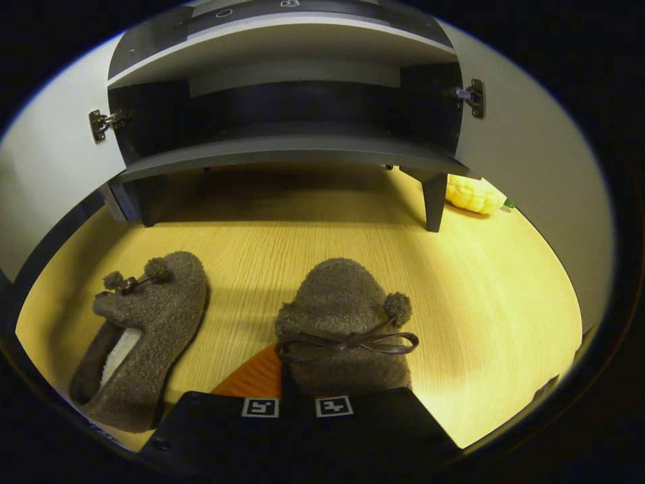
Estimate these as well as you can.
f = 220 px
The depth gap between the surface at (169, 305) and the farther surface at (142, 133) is 9 cm.
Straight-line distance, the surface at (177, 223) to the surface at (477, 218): 56 cm.
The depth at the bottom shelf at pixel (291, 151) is 20 cm.
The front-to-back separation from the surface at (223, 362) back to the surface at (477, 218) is 19 cm.
